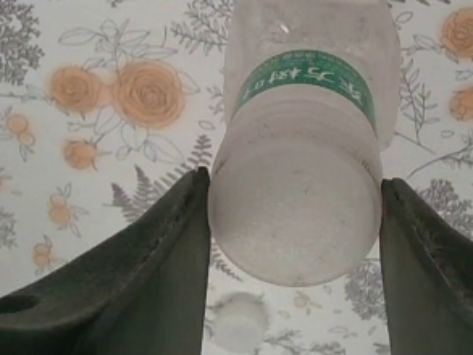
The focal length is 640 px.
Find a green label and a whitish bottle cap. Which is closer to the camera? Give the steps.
Green label: pixel (307, 66), depth ≈ 17.1 cm
Whitish bottle cap: pixel (239, 326), depth ≈ 40.5 cm
Comparison: 17.1 < 40.5
Closer: green label
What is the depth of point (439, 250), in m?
0.096
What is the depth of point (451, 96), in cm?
34.2
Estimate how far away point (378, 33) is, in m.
0.211
